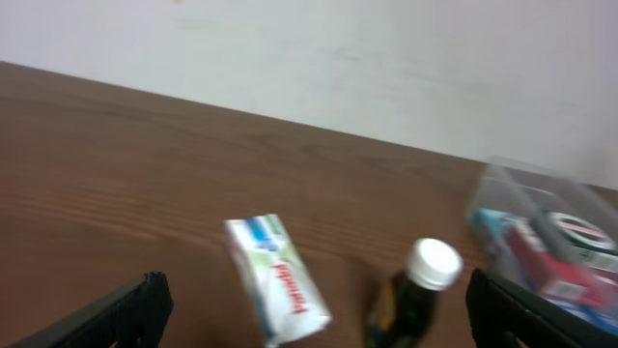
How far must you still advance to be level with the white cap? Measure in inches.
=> 3.6
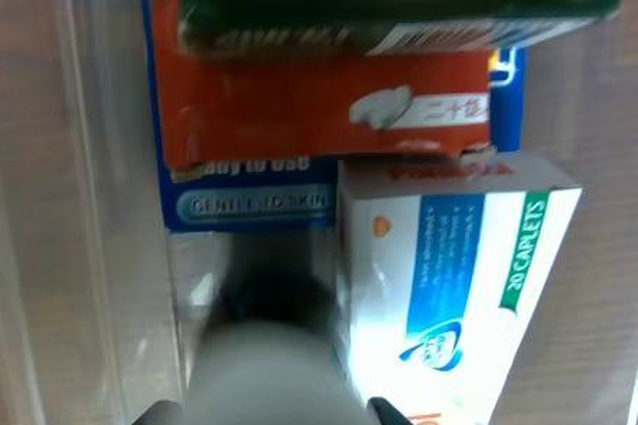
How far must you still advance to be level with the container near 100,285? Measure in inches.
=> 2.9
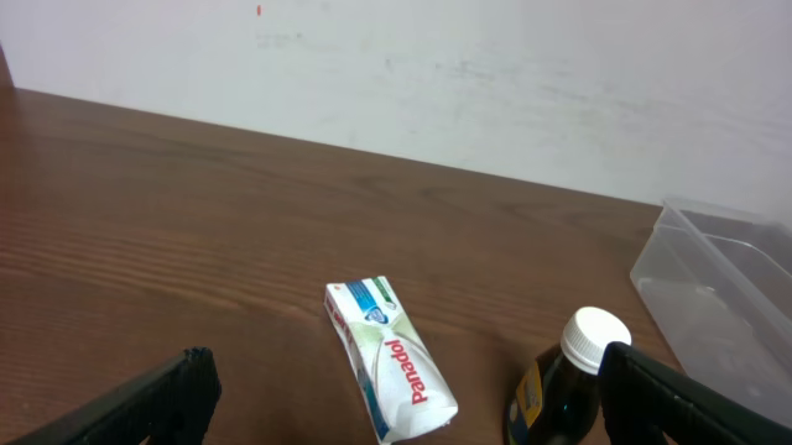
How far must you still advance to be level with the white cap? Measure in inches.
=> 3.6
